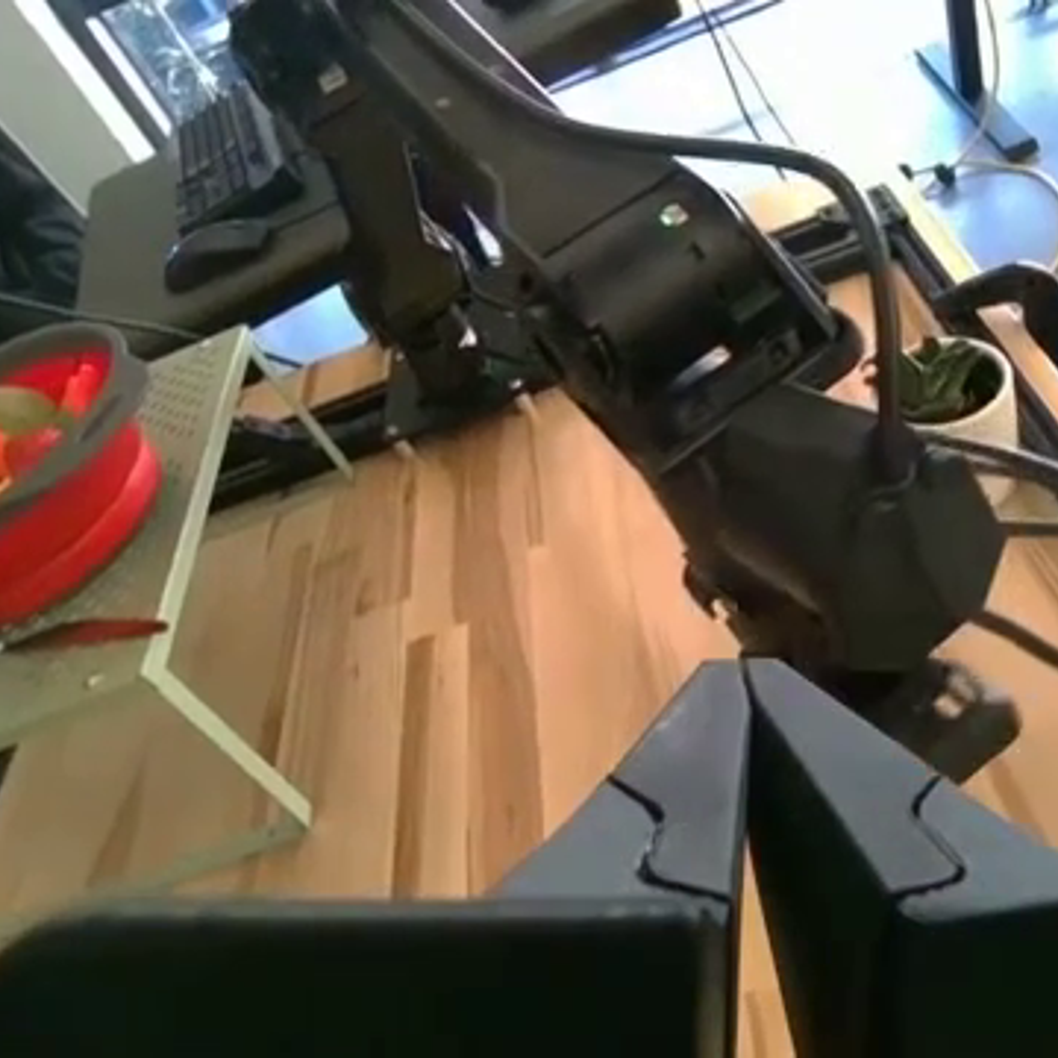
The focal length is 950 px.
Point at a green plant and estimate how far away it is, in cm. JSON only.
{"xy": [947, 380], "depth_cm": 51.6}
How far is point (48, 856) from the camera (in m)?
0.598
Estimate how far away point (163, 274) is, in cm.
102.8
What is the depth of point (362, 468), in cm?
78.3
